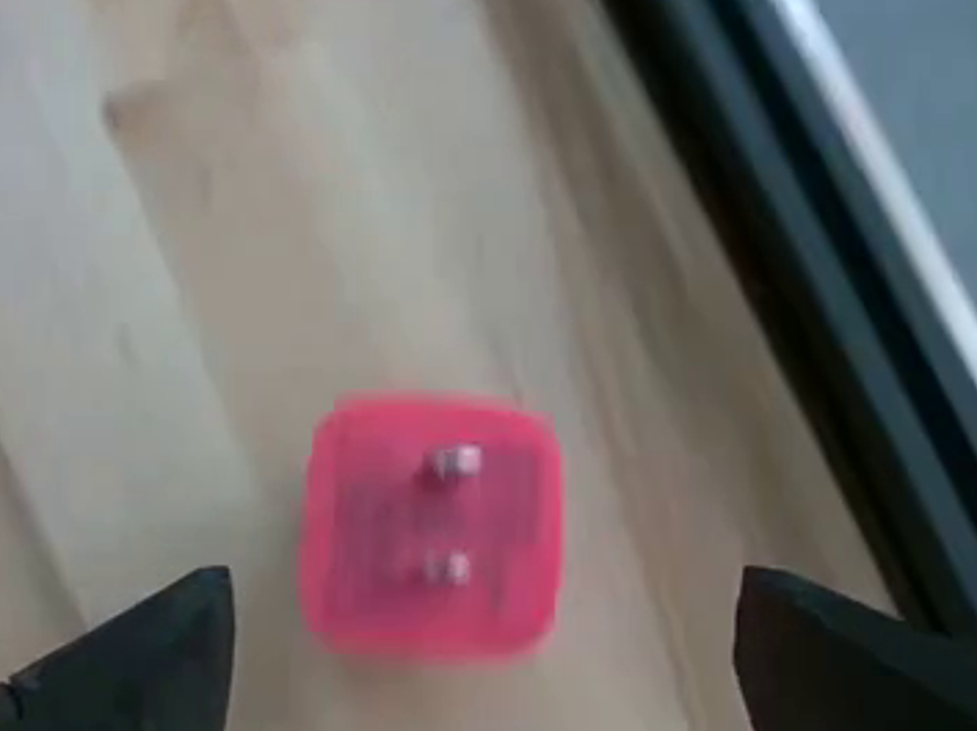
1. Could you tell me the width of the small pink plug cube?
1.3 inches.
2. Compute the depth of the small pink plug cube in camera coordinates.
4.6 inches.
